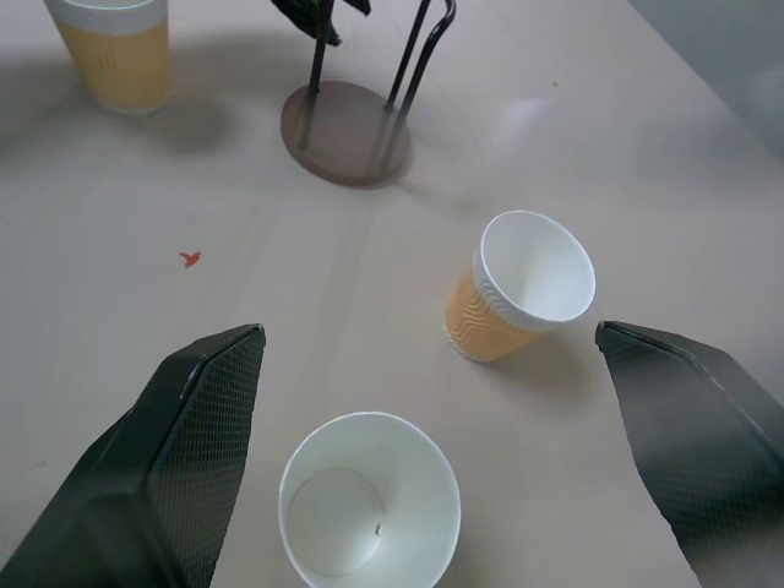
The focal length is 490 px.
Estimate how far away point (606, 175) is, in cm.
47.1
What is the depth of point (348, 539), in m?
0.25
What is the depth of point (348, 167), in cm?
37.0
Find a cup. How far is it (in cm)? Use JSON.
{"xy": [529, 282], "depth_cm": 30.9}
